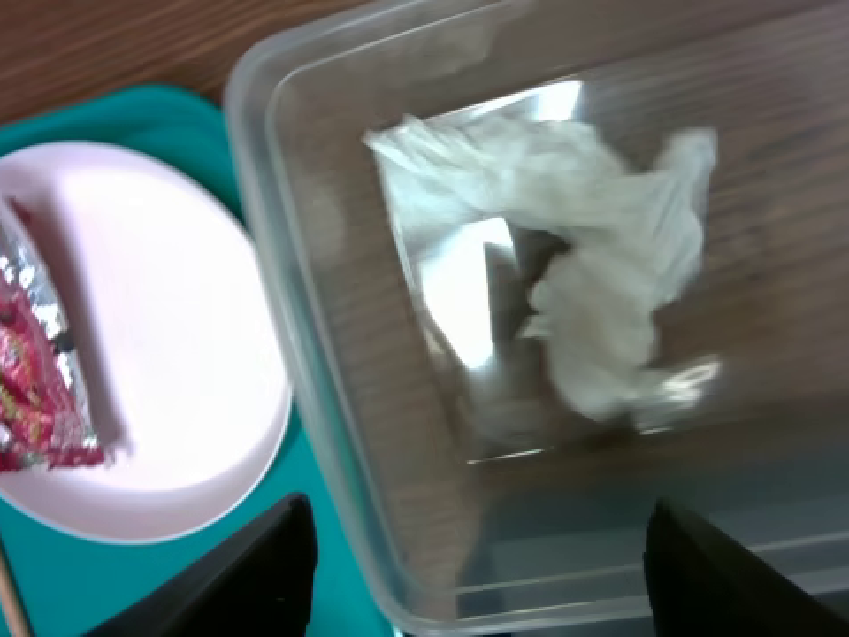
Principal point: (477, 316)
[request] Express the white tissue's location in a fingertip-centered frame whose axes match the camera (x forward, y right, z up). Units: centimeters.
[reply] [12.1, 2.2, 8.8]
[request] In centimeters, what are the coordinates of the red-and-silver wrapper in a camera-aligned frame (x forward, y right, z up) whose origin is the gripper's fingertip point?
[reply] [18.0, -21.7, -2.1]
